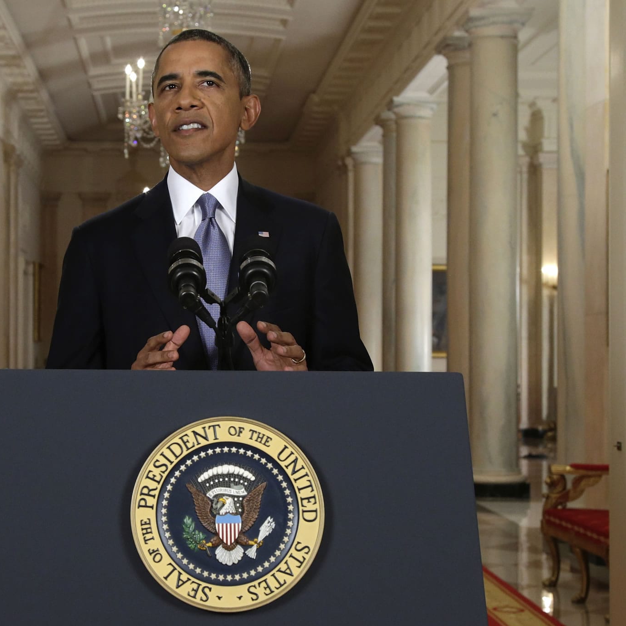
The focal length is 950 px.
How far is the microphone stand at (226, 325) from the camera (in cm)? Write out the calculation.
Edges: (262, 282), (220, 368)
Actual size across the line of sight ≈ 16.0 cm
Size in pixels = √((262 − 220)² + (368 − 282)²) = 96 px
Distance = focal length × actual size ÷ size in pixels = 950 × 16.0 ÷ 96 = 158.3 cm
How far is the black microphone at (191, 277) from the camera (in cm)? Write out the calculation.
Edges: (190, 238), (208, 327)
Actual size across the line of sight ≈ 14.4 cm
Size in pixels = √((208 − 190)² + (327 − 238)²) = 91 px
Distance = focal length × actual size ÷ size in pixels = 950 × 14.4 ÷ 91 = 150.3 cm
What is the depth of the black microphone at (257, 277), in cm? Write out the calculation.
Edges: (261, 236), (254, 309)
Actual size across the line of sight ≈ 11.9 cm
Size in pixels = √((261 − 254)² + (309 − 236)²) = 73 px
Distance = focal length × actual size ÷ size in pixels = 950 × 11.9 ÷ 73 = 154.9 cm
